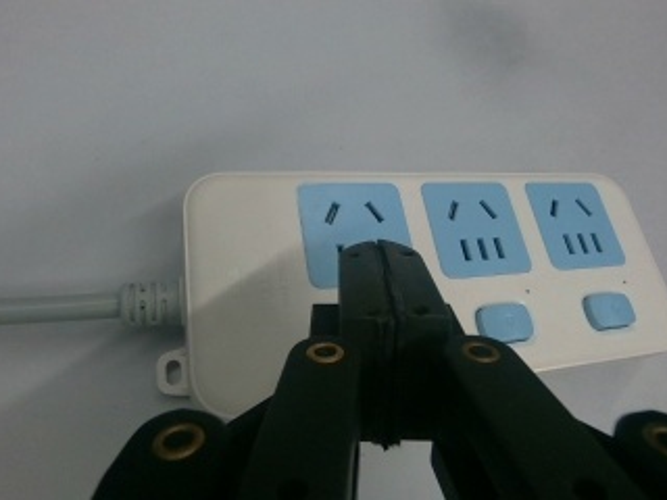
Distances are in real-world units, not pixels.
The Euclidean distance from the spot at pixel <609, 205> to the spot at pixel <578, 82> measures 0.107 m.
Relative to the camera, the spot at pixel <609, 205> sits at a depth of 0.172 m.
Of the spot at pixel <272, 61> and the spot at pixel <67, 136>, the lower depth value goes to the spot at pixel <67, 136>.
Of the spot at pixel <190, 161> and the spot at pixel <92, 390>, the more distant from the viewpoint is the spot at pixel <190, 161>.
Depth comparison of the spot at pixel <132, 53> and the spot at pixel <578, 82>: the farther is the spot at pixel <578, 82>.
